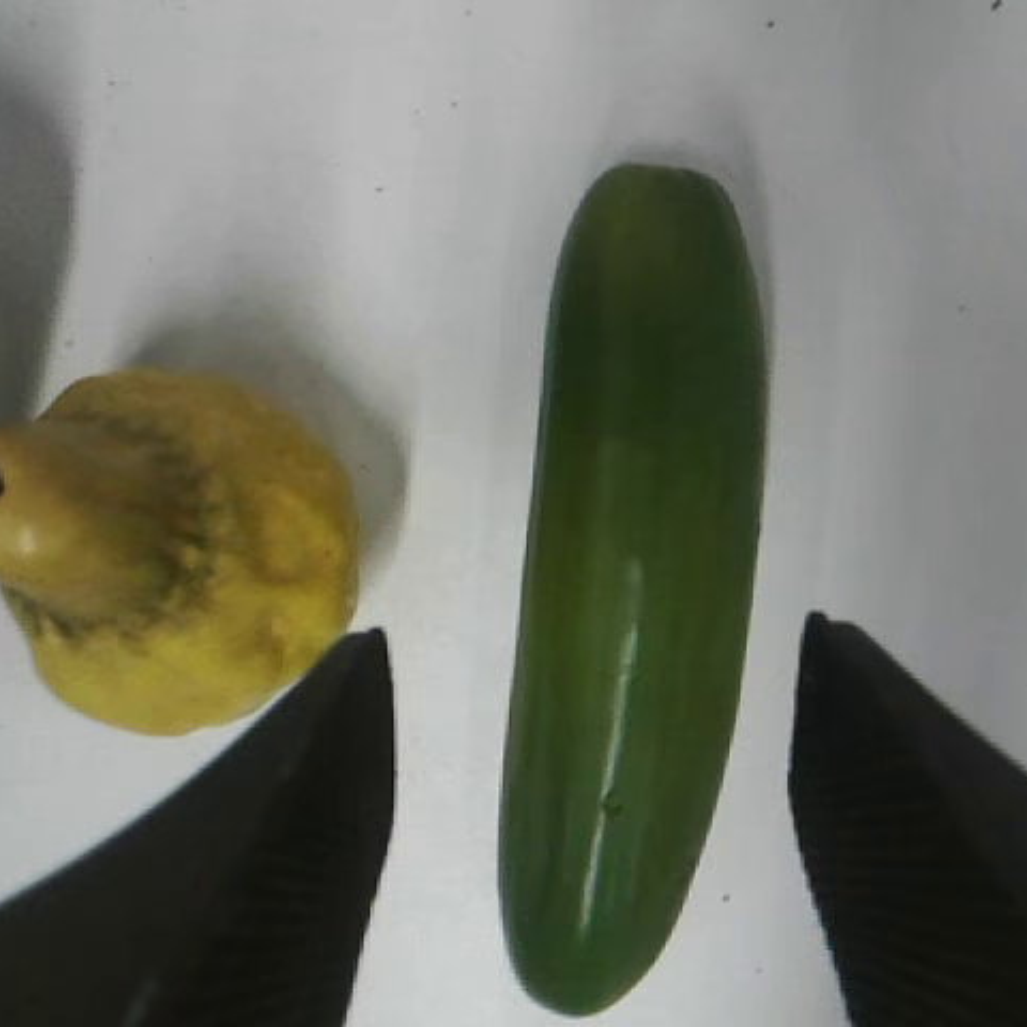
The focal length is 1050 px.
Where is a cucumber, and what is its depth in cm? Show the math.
Pixel: (630, 580)
Opposite edges: (523, 581), (753, 604)
Span in the image = sqrt((753 - 523)^2 + (604 - 581)^2) = 231 px
True span: about 4.6 cm
Distance = focal length * true span / span in the image = 1050 * 4.6 / 231 = 20.9 cm
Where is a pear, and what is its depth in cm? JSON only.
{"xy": [159, 546], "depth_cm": 17.5}
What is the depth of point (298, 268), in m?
0.23
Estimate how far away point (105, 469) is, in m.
0.17
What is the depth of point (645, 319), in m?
0.20
